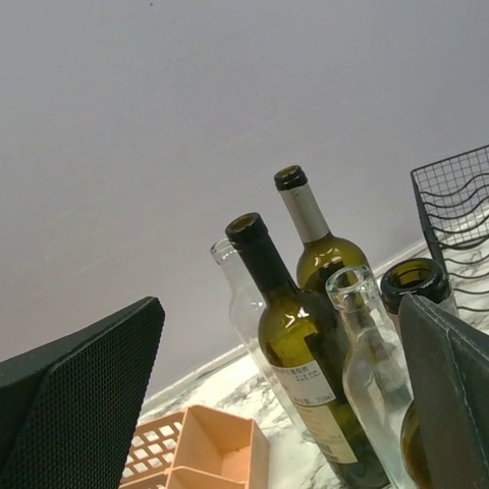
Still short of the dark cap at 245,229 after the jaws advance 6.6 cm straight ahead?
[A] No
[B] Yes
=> B
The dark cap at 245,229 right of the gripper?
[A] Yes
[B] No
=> B
